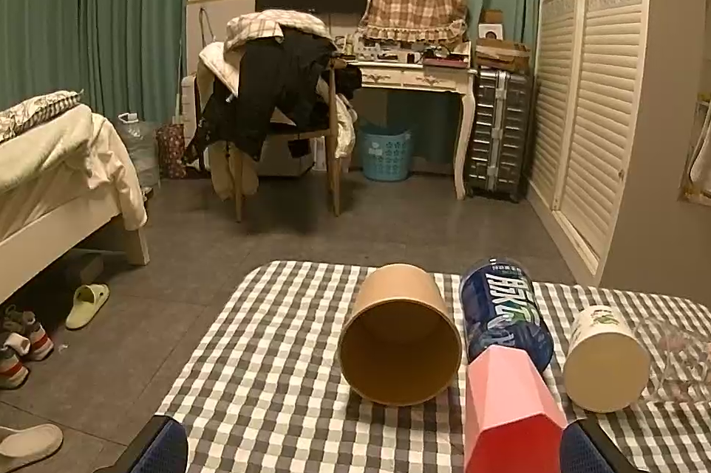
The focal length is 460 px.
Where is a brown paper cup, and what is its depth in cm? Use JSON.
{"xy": [397, 344], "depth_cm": 37.7}
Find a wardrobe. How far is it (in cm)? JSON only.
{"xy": [610, 82], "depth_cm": 136.1}
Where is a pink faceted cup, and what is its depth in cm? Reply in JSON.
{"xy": [511, 429], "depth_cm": 23.7}
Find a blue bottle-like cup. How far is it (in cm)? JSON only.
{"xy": [503, 311], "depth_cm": 33.1}
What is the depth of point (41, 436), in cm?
80.5
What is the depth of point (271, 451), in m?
0.284
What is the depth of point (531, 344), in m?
0.318
